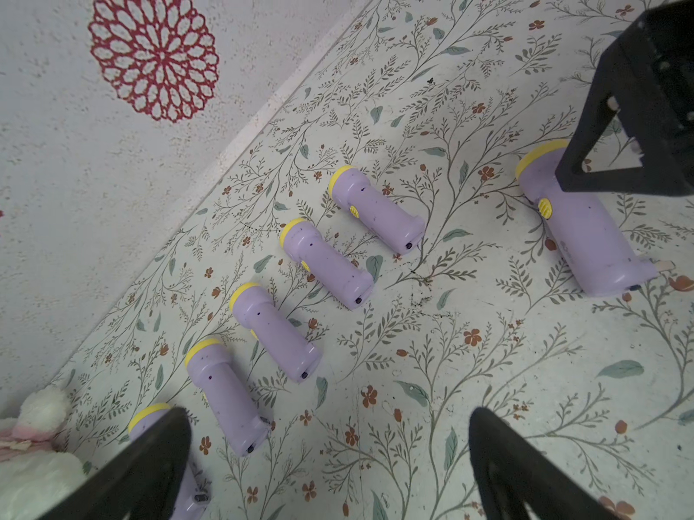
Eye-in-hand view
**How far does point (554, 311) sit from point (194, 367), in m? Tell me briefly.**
Measured point to point, point (194, 367) and point (554, 311) are 0.352 m apart.

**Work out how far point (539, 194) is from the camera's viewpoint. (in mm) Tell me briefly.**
The camera is separated from point (539, 194) by 258 mm.

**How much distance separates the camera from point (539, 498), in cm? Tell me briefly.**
In camera coordinates, point (539, 498) has a depth of 6.9 cm.

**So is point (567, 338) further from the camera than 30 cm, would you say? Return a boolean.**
False

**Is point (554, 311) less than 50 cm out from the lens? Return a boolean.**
True

